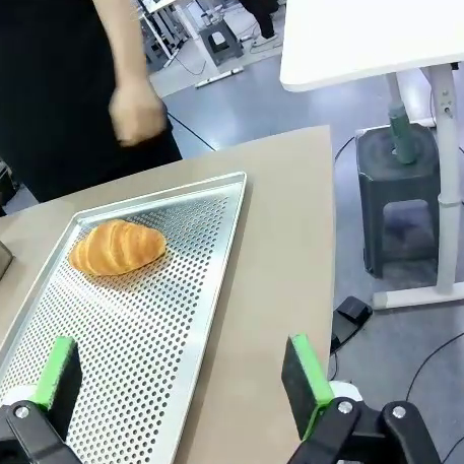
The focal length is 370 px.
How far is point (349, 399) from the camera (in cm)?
9.2
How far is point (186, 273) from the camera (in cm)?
37.7
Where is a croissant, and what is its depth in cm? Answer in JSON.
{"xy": [116, 248], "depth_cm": 40.6}
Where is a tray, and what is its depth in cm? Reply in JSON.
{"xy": [159, 344], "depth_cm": 33.2}
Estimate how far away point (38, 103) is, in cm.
65.1
